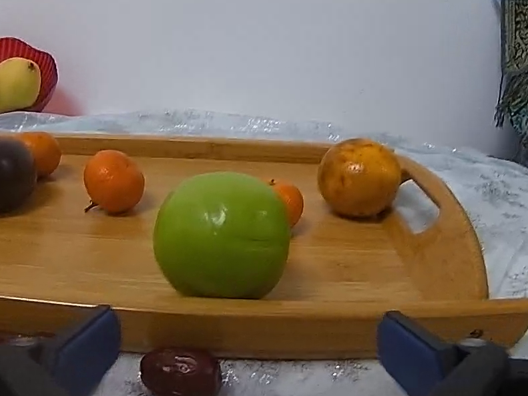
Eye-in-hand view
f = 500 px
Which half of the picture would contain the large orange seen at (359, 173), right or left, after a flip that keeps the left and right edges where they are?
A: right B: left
A
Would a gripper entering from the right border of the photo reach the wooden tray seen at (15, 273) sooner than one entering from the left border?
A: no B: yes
A
